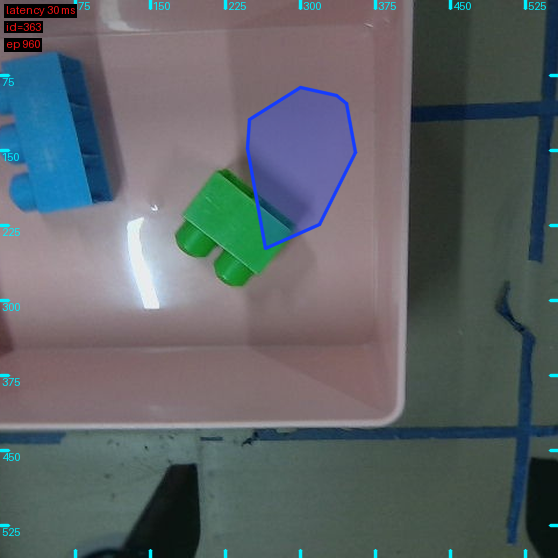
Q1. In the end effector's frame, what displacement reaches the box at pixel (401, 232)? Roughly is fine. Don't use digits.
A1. Right one inch; up three inches; forward five inches.

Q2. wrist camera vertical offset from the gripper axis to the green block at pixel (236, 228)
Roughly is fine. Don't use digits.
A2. Up three inches.

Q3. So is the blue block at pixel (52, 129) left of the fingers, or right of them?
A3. Left.

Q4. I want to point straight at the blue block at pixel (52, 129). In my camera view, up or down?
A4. Up.

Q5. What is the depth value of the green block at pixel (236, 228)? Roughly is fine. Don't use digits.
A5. Fourteen inches.

